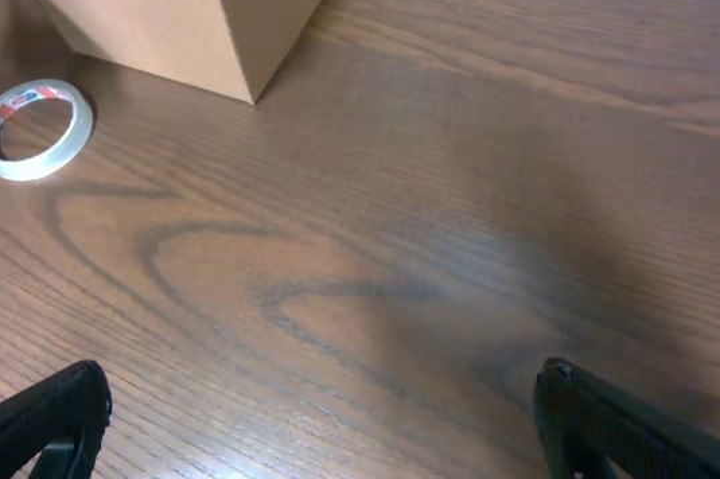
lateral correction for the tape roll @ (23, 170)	0.226 meters left
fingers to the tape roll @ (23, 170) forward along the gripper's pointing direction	0.248 meters
